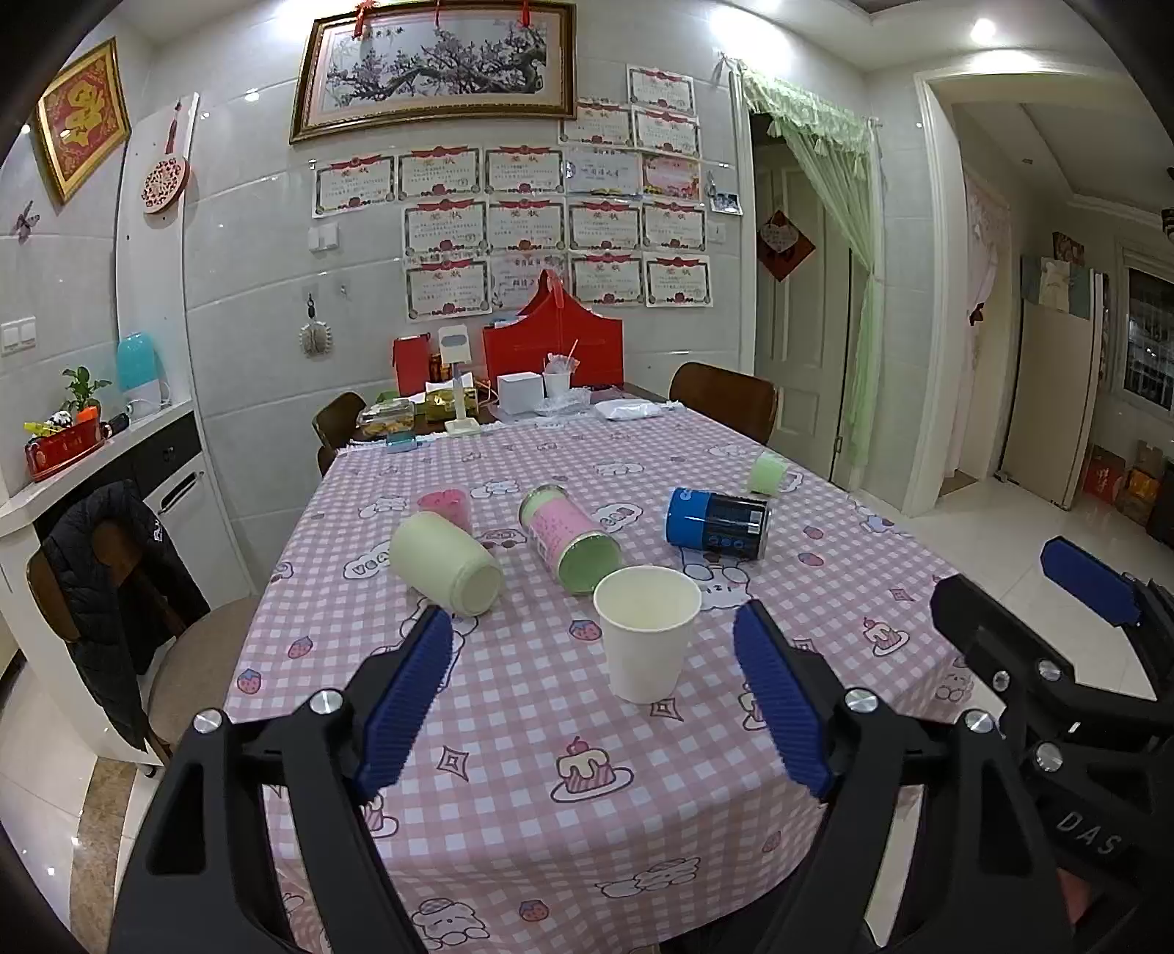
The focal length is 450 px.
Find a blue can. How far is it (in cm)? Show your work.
Location: (716, 519)
Edge pixels: (666, 516), (766, 531)
Size in the image = sqrt((766 - 666)**2 + (531 - 516)**2) = 101 px
True size ~ 11.0 cm
Depth = focal length * true size / size in the image = 450 * 11.0 / 101 = 49.0 cm
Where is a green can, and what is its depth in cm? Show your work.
Location: (569, 536)
Edge pixels: (543, 562), (589, 516)
Size in the image = sqrt((589 - 543)**2 + (562 - 516)**2) = 65 px
True size ~ 6.4 cm
Depth = focal length * true size / size in the image = 450 * 6.4 / 65 = 44.3 cm
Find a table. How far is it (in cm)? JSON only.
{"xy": [514, 705], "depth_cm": 31.1}
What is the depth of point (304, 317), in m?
1.152
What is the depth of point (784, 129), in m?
1.329
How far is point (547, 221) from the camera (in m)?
1.296
